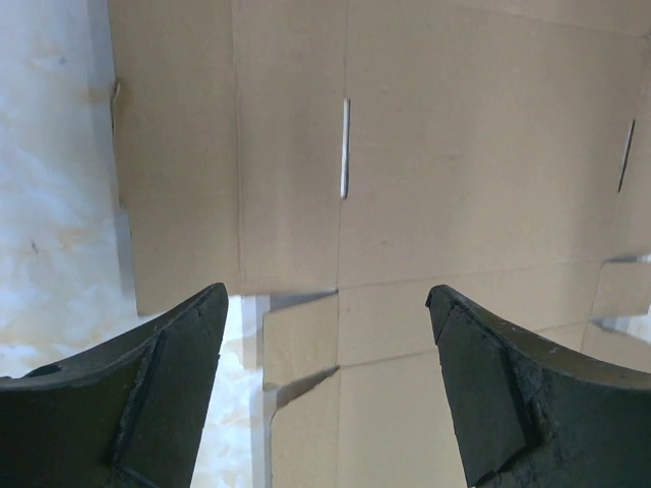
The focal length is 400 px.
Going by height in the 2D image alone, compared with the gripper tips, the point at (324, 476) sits lower.
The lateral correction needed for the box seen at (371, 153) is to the right.
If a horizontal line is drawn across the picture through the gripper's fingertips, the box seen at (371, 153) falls above it.
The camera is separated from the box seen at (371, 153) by 250 mm.
